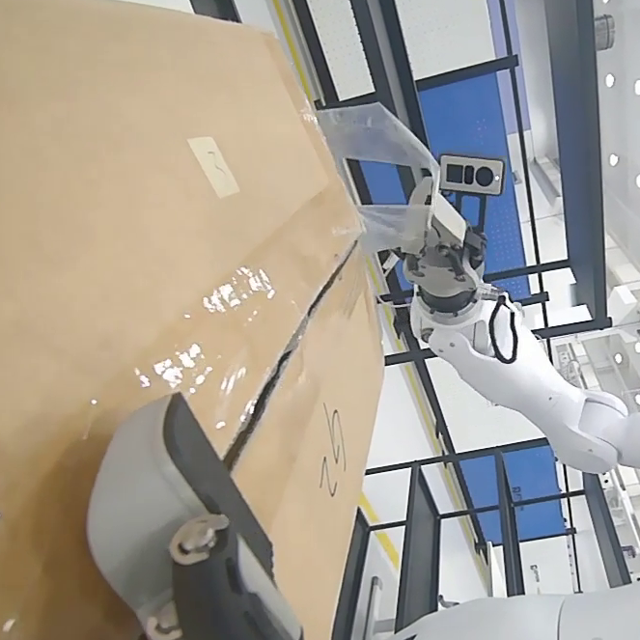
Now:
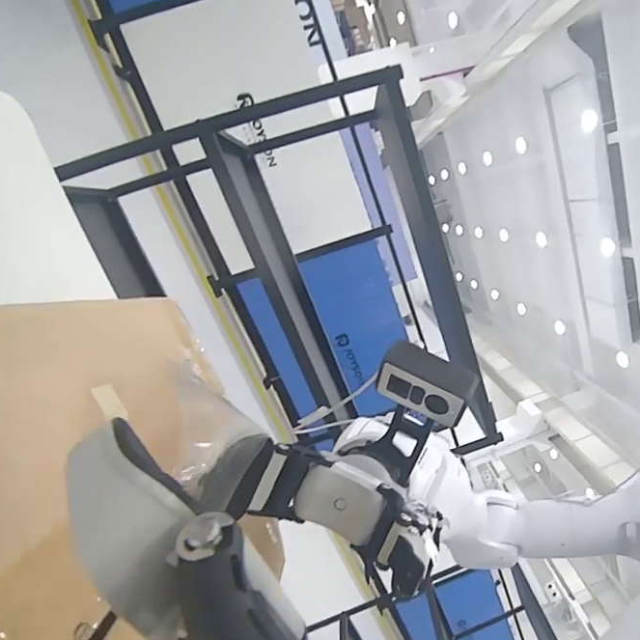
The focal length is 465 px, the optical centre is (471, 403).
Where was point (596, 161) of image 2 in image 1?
out of view
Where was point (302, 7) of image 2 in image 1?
out of view
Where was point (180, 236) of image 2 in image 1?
[286, 51]
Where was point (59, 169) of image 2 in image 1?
out of view
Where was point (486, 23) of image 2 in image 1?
out of view
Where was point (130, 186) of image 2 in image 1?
out of view
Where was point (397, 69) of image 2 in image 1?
out of view
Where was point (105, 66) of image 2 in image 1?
out of view
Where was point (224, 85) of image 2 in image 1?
out of view
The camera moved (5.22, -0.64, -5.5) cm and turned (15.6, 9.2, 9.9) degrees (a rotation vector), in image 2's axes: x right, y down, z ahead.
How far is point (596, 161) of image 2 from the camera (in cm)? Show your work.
In image 1: out of view, so can't triangulate
Estimated depth ≈ 532.5 cm
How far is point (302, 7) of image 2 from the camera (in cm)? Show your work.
In image 1: out of view, so can't triangulate
Estimated depth ≈ 243.6 cm
